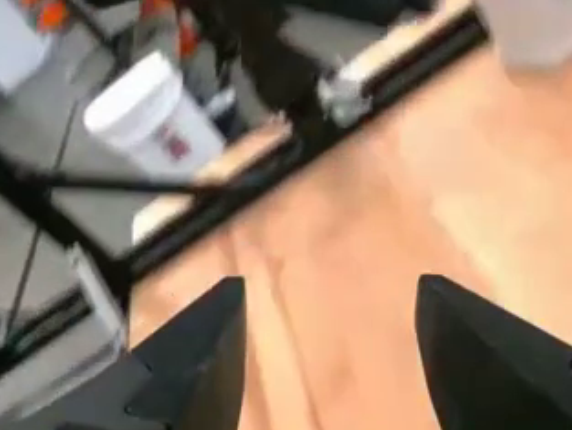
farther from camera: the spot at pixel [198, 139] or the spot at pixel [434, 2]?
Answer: spot at pixel [198, 139]
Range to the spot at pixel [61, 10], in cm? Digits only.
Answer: 250.7
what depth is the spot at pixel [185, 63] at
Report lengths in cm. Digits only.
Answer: 310.1
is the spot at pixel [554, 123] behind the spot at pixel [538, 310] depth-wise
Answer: Yes
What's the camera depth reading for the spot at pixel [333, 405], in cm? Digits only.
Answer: 53.3
